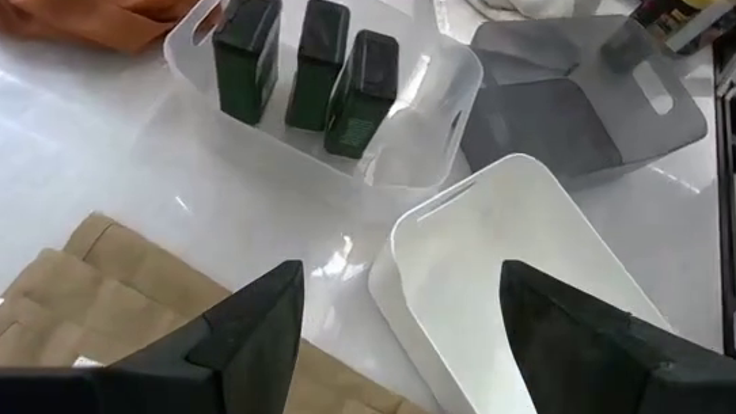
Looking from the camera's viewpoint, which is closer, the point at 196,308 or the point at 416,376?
the point at 196,308

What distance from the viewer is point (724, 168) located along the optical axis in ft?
1.625

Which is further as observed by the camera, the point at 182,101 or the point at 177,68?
the point at 182,101

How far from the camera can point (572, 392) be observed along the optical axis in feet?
0.249

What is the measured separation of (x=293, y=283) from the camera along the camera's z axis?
0.299 feet

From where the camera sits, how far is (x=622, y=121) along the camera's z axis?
0.448 m

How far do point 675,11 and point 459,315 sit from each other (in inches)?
15.09

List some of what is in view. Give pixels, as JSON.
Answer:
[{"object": "clear tray", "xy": [425, 129]}]

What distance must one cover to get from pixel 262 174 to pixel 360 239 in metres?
0.091

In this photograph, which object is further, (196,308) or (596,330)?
(196,308)

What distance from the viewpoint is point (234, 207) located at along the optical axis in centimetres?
32.3

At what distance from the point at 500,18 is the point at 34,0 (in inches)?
16.18

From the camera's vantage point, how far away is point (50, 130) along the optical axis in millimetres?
308

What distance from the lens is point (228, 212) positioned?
1.050 feet

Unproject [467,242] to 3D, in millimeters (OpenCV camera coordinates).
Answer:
(81, 29, 359)

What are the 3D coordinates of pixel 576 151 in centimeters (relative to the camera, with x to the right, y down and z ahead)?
(20.8, -5.6, 43.8)

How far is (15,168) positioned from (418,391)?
1.030 feet

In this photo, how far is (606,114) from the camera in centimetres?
46.3
